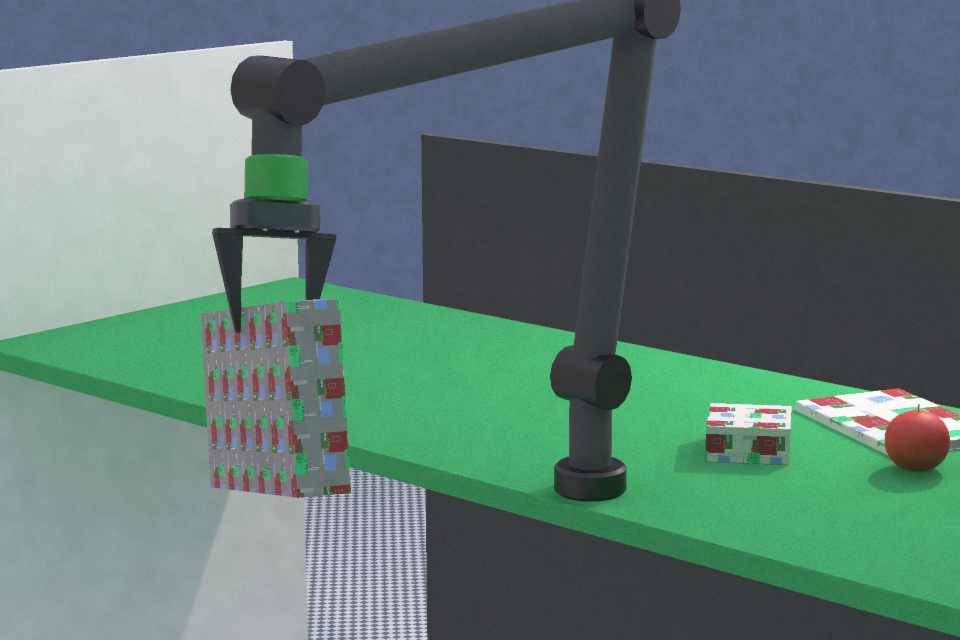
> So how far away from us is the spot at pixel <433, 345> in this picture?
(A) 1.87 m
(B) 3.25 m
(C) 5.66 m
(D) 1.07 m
B
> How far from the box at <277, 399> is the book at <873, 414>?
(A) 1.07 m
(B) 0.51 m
A
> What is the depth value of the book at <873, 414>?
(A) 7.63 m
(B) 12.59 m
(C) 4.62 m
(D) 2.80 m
D
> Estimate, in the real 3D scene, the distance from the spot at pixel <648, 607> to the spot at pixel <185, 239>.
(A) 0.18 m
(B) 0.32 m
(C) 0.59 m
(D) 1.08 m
D
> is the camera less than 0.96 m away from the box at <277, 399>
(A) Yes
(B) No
B
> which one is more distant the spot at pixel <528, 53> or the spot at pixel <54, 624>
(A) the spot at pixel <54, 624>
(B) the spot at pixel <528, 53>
A
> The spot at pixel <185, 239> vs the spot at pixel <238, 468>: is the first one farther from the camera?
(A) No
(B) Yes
B
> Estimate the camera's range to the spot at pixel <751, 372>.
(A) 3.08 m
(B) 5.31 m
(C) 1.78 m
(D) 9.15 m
A
